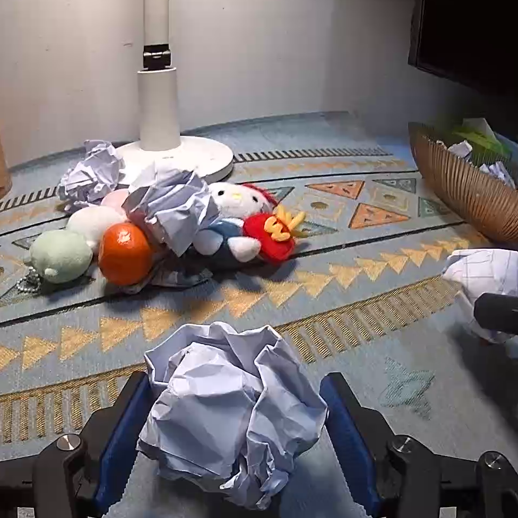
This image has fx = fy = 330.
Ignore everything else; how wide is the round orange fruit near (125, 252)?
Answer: The round orange fruit near (125, 252) measures 3.3 centimetres across.
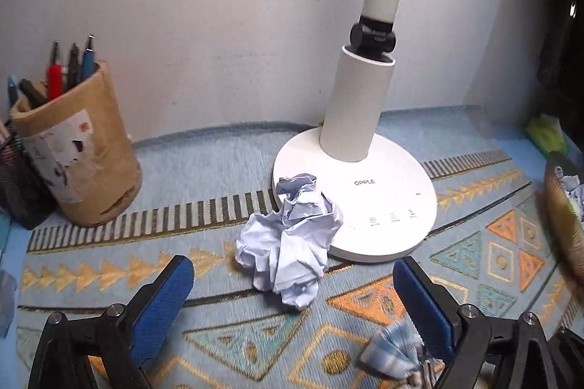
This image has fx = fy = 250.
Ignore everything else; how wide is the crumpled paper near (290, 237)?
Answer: The crumpled paper near (290, 237) measures 5.5 centimetres across.
